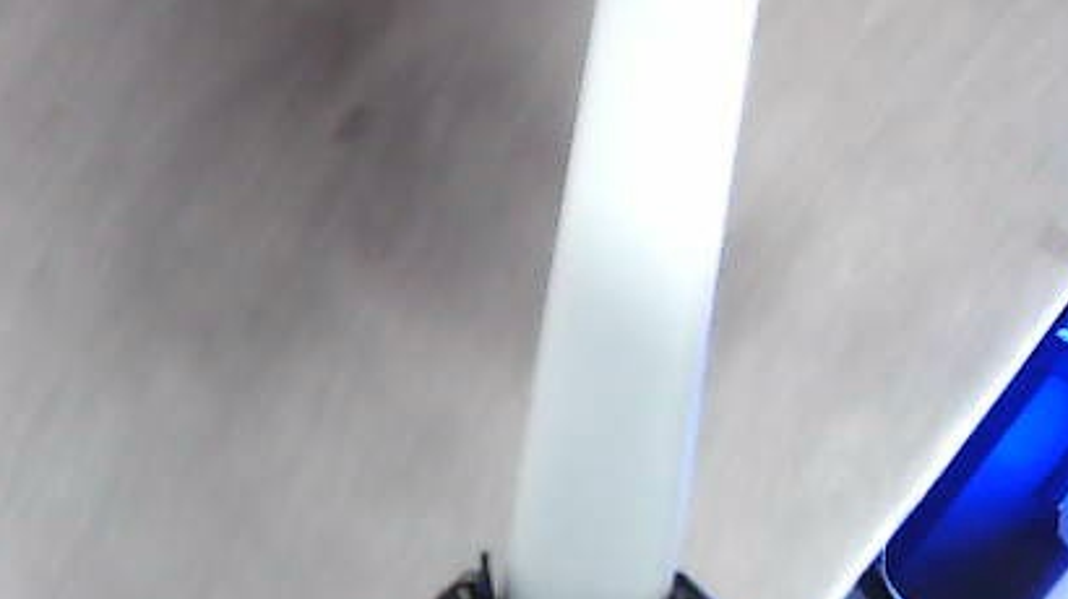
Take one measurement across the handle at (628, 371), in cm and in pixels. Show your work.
Actual size ≈ 1.6 cm
Edge pixels: (539, 359), (701, 381)
Size in pixels = √((701 − 539)² + (381 − 359)²) = 163 px
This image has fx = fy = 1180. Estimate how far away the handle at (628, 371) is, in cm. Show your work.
Depth = focal length × actual size ÷ size in pixels = 1180 × 1.6 ÷ 163 = 11.6 cm
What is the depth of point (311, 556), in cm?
28.3
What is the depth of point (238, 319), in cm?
28.4
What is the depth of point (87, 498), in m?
0.293
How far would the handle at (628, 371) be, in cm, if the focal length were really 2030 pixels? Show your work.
Depth = focal length × actual size ÷ size in pixels = 2030 × 1.6 ÷ 163 = 19.9 cm
